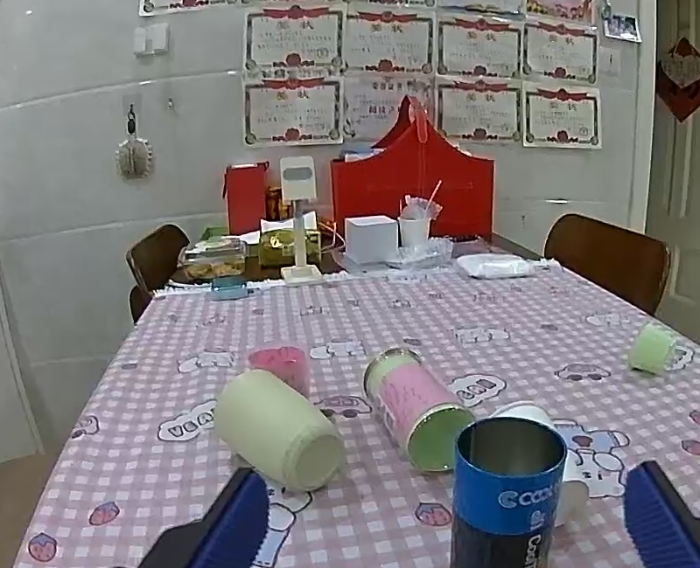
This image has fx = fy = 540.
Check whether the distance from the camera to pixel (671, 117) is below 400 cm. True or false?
True
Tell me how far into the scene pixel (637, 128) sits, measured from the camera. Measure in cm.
Close to 159.3 cm.
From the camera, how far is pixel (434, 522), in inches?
Maybe 15.1 in.
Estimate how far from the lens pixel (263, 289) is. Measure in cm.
It's roughly 99.7 cm from the lens.
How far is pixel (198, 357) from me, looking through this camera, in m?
Roughly 0.702 m.
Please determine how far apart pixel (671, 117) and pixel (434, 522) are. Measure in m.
Close to 2.541 m.
